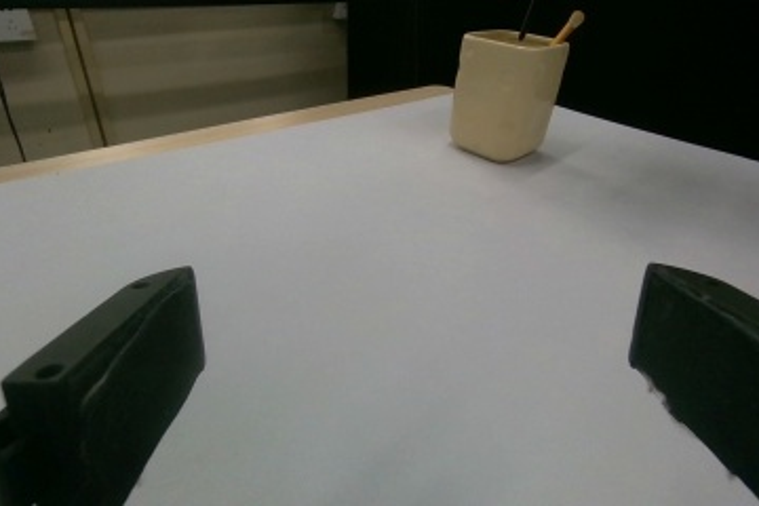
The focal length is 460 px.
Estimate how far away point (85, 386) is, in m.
0.06
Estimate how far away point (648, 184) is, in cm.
44.4
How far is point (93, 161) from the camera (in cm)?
46.4
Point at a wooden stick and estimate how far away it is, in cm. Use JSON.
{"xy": [568, 26], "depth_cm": 43.2}
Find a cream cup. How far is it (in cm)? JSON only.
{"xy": [507, 95], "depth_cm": 42.2}
